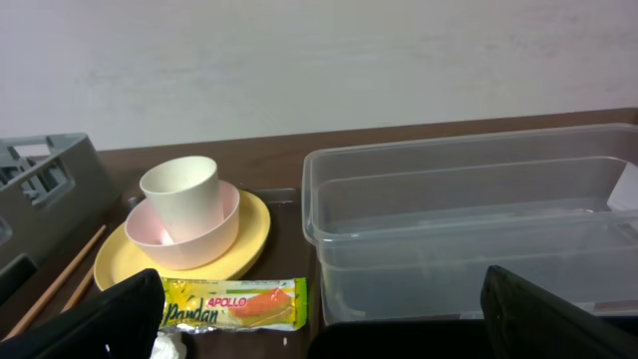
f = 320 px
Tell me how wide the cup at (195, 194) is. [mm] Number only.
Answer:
68
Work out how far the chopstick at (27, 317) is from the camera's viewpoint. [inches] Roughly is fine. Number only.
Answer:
12
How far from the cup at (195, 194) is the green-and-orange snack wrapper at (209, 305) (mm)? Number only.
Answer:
99
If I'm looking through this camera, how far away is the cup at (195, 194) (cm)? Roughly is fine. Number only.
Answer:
30
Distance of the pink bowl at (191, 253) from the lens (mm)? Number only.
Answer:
313
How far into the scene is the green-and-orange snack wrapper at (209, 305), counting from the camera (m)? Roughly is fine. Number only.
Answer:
0.27
